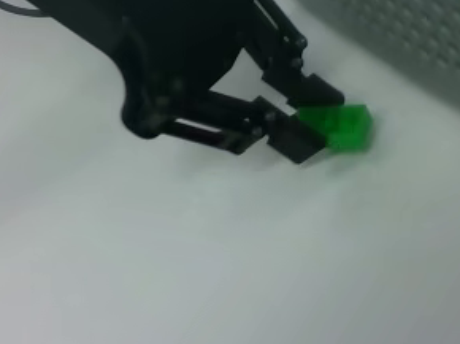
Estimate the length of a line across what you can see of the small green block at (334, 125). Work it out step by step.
Physical size ≈ 1.8 cm
Endpoints: (334, 107), (334, 149)
Apparent size = 149 − 107 = 42 px
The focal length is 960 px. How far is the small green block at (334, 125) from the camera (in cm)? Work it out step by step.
Distance = focal length × physical size / apparent size = 960 × 1.8 / 42 = 41.1 cm
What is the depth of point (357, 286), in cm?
34.1
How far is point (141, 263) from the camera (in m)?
0.398
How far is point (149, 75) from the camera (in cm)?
32.9
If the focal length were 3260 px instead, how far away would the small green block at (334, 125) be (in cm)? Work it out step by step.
Distance = focal length × physical size / apparent size = 3260 × 1.8 / 42 = 139.7 cm
